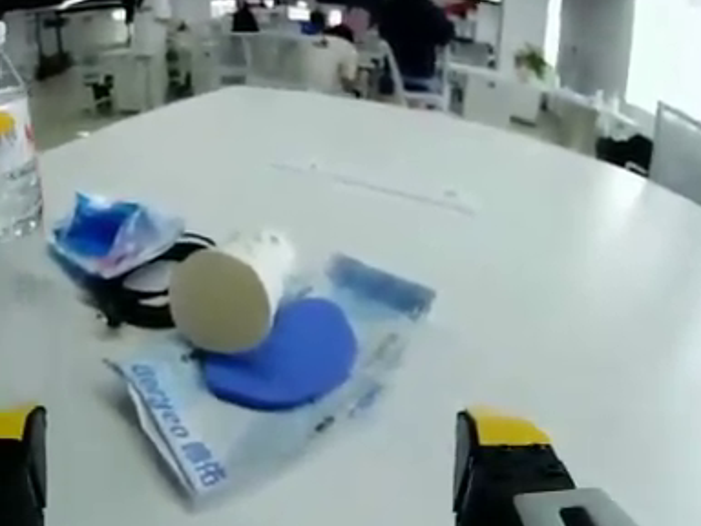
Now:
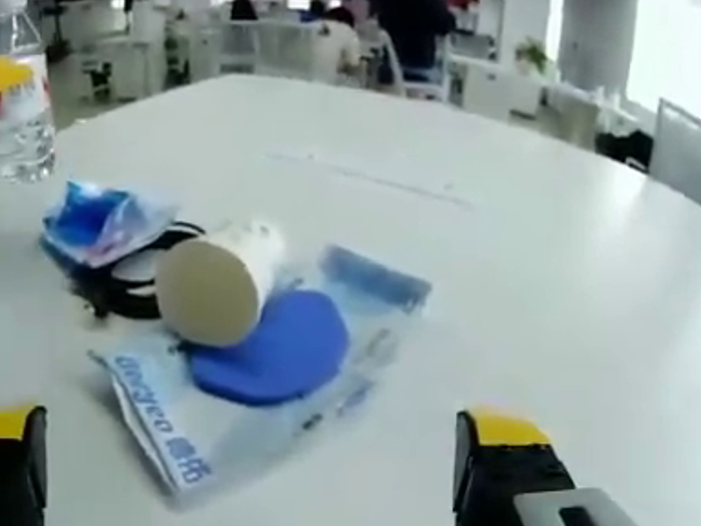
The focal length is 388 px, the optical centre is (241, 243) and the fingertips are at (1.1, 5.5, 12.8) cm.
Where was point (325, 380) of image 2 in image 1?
[336, 385]
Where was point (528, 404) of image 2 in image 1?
[529, 405]
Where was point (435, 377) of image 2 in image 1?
[441, 380]
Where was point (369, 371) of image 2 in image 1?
[379, 374]
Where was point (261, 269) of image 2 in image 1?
[273, 279]
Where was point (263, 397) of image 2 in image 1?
[276, 401]
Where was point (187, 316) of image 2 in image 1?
[200, 325]
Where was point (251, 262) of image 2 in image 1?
[262, 271]
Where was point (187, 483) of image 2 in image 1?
[204, 486]
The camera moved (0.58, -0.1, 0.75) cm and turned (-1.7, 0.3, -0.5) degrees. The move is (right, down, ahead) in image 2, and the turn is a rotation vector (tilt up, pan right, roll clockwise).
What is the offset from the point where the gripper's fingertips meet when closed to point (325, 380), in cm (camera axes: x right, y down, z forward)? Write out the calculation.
Same point in image 1: (336, 385)
Lens distortion: small
With the camera's turn undone = (336, 385) rotated by (1.7, -0.3, 0.5) degrees = (332, 373)
Disparity in x = 332 - 325 = 7 px, too small to triangulate
Estimated depth ~ 21.6 cm
Right of the camera ~ 5.0 cm
Down from the camera ~ 8.2 cm
Offset = (right, down, depth) - fingertips = (5.0, 8.2, 21.6) - (1.1, 5.5, 12.8) = (3.9, 2.7, 8.8) cm
Between the fingers? no
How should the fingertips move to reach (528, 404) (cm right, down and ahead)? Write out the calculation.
Same point in image 1: (529, 405)
Lens distortion: too large to triangulate
Estimated depth ~ 19.1 cm
Right of the camera ~ 19.3 cm
Down from the camera ~ 10.9 cm
Offset = (right, down, depth) - fingertips = (19.3, 10.9, 19.1) - (1.1, 5.5, 12.8) = (18.2, 5.4, 6.3) cm
Between the fingers? no
